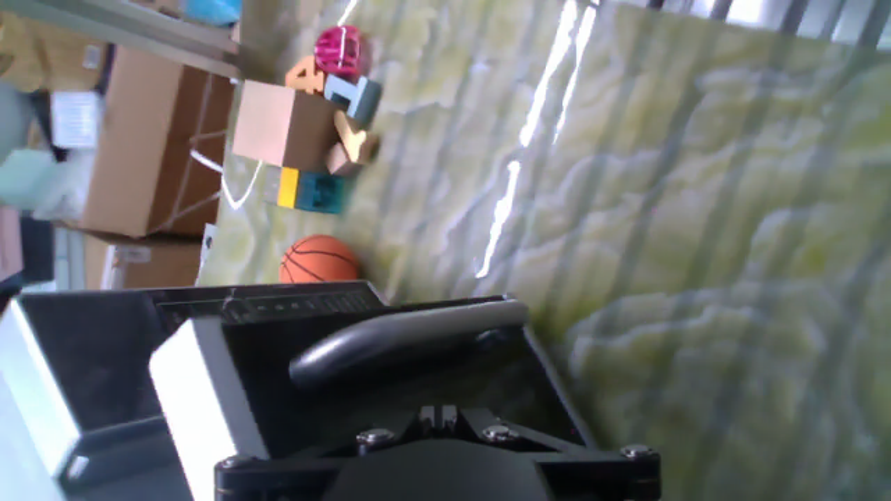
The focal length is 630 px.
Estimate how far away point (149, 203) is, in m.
1.669
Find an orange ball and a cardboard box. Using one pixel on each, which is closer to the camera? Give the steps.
Orange ball: pixel (320, 259), depth ≈ 47.9 cm
Cardboard box: pixel (146, 185), depth ≈ 164.6 cm
Depths: 47.9 < 164.6
Closer to the camera: orange ball
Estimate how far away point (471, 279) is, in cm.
46.3
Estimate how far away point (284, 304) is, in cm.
39.5
